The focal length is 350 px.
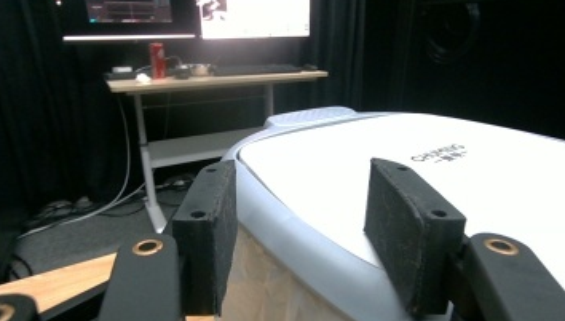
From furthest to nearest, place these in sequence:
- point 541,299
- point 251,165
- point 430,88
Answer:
1. point 430,88
2. point 251,165
3. point 541,299

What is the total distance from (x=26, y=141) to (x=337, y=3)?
196.5 centimetres

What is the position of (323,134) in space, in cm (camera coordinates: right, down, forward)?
(2.3, -1.5, 20.3)

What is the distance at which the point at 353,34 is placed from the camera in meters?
2.35

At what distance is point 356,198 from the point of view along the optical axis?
0.425ft

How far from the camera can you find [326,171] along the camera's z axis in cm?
15.9

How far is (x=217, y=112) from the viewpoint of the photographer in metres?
1.99

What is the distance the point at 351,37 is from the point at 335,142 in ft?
7.68

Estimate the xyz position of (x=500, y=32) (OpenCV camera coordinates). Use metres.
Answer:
(0.753, -0.442, 1.231)

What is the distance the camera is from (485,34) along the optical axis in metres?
1.28

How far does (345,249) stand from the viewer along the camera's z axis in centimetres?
9.2

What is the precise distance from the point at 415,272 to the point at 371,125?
164mm

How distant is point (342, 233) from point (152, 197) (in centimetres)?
183.6

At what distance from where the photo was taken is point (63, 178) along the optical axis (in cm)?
182.5

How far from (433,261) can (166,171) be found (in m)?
2.13

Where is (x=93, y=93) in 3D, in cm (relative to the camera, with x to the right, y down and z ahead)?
(-97.3, -34.5, 173.7)

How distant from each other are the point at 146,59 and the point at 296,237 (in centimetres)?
184.0

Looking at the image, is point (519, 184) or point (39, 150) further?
point (39, 150)

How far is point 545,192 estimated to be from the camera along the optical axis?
15.1 cm

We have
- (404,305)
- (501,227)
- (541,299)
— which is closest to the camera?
(541,299)

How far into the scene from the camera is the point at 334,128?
0.22 m

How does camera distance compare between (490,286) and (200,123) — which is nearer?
(490,286)

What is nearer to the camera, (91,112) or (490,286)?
(490,286)
